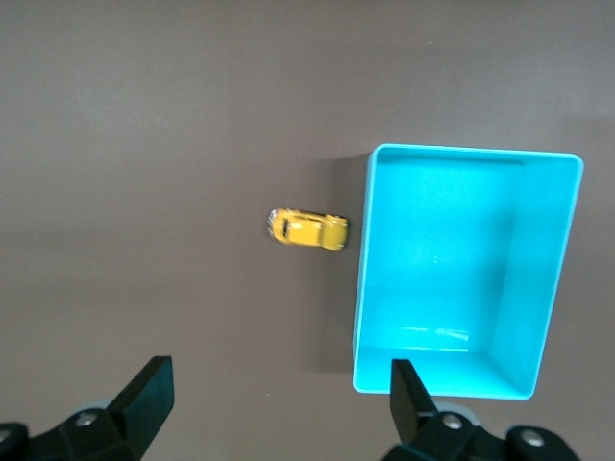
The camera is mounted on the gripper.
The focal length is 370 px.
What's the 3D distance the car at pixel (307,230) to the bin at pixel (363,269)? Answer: 9.4 centimetres
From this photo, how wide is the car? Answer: 4.7 centimetres
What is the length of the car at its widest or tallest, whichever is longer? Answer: 11.1 centimetres
